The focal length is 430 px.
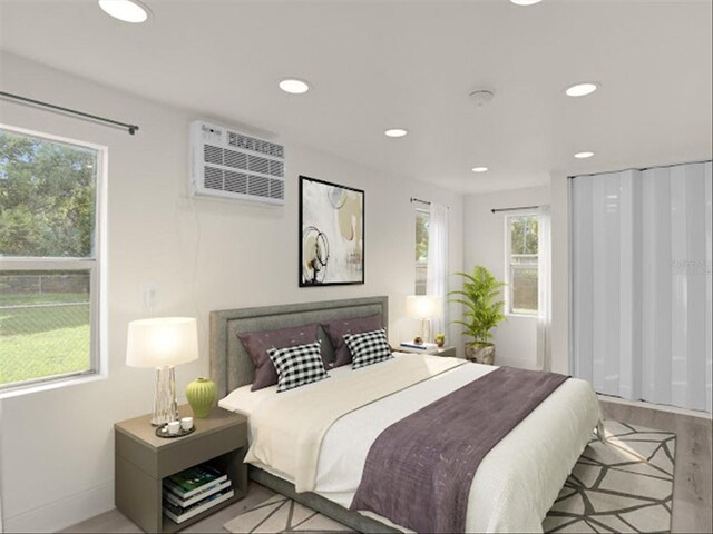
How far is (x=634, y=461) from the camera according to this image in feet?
9.70

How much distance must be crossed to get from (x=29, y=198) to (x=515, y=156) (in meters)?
3.57

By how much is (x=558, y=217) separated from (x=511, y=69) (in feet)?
8.83

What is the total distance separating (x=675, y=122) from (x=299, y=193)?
8.95 feet

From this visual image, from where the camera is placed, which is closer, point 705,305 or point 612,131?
point 612,131

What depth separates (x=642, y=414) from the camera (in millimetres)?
3887

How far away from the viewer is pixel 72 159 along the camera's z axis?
2363 mm

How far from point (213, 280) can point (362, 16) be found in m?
1.91

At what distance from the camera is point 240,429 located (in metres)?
2.45

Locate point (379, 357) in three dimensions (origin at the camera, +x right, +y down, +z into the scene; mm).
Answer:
(187, 742, 3541)

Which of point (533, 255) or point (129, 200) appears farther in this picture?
point (533, 255)

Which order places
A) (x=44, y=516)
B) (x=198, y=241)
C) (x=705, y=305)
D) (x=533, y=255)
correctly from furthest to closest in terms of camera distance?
(x=533, y=255)
(x=705, y=305)
(x=198, y=241)
(x=44, y=516)

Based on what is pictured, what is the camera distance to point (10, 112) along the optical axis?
6.73 ft

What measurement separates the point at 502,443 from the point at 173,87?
2504 mm

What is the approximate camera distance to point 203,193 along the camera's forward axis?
2738 mm

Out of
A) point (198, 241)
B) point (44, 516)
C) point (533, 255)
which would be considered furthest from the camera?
point (533, 255)

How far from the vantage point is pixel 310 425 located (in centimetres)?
224

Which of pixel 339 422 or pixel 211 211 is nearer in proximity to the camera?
pixel 339 422

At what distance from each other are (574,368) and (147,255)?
411 centimetres

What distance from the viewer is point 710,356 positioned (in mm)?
3779

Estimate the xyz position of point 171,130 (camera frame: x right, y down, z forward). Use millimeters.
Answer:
(-1154, -849, 2695)

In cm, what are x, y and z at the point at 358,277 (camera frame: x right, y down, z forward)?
(2, 10, 410)

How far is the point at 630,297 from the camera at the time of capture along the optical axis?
4102 mm
